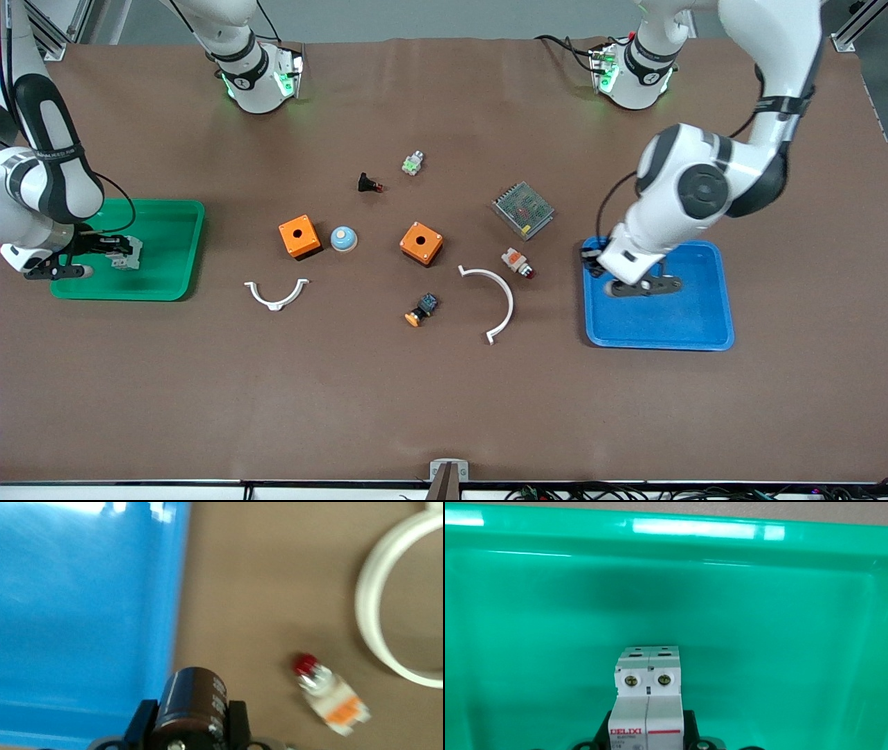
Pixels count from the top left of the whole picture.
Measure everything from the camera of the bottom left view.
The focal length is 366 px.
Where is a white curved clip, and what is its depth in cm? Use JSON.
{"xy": [369, 599], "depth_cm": 31.6}
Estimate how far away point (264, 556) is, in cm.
32.2
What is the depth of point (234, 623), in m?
0.333
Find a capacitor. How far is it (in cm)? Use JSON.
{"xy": [188, 728], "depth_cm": 12.3}
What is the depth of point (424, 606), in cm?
33.9
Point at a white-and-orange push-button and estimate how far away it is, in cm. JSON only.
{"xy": [332, 698], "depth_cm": 32.2}
